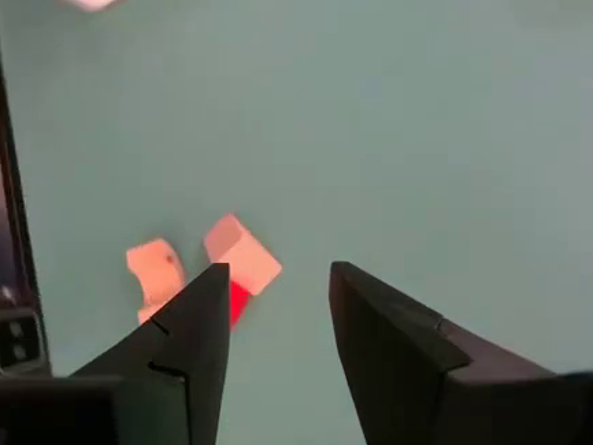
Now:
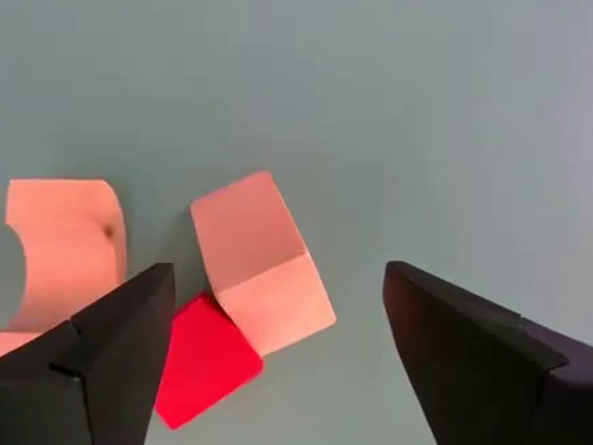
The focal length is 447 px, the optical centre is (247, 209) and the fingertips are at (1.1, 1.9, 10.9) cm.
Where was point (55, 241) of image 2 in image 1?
[150, 272]
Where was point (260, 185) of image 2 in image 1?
[228, 220]
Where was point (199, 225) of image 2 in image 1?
[205, 244]
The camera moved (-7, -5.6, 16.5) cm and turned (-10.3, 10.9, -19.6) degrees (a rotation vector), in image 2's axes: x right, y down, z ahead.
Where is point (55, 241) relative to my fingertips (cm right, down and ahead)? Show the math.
Match in image 1: (150, 272)
Lens distortion: small
Corrected for the turn = (150, 272) rotated by (10.3, -10.9, 19.6) degrees = (55, 140)
Parallax in y = 140 − 241 = -101 px
Pixels from centre = 140 − 209 = -69 px
Depth = (focal length × move down − pixels from centre × move ahead) / parallax = (447 × (-5.6) − (-69) × 16.5) / (-101) = (-2503.2 − (-1138.5)) / (-101) = -1364.7 / (-101) = 13.5 cm
Right of the camera = (x − centre x) × depth / focal length = (55 − 247) × 13.5 / 447 = -5.8 cm
Down from the camera = (y − centre y) × depth / focal length = (241 − 209) × 13.5 / 447 = 1.0 cm
From the fingertips = (right, down, depth) − fingertips = (-5.8, 1.0, 13.5) − (1.1, 1.9, 10.9) = (-6.9, -0.9, 2.6) cm
Would the fingertips close on that exact spot? no
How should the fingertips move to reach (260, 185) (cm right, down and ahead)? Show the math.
Match in image 1: (228, 220)
Lens distortion: small
Corrected for the turn = (228, 220) rotated by (10.3, -10.9, 19.6) degrees = (153, 117)
Parallax in x = 153 − 260 = -107 px
Pixels from centre = 153 − 247 = -94 px
Depth = (focal length × move right − pixels from centre × move ahead) / parallax = (447 × (-7) − (-94) × 16.5) / (-107) = (-3129 − (-1551)) / (-107) = -1578 / (-107) = 14.7 cm
Right of the camera = (x − centre x) × depth / focal length = (260 − 247) × 14.7 / 447 = 0.4 cm
Down from the camera = (y − centre y) × depth / focal length = (185 − 209) × 14.7 / 447 = -0.8 cm
From the fingertips = (right, down, depth) − fingertips = (0.4, -0.8, 14.7) − (1.1, 1.9, 10.9) = (-0.7, -2.7, 3.8) cm
Would the fingertips close on that exact spot? no
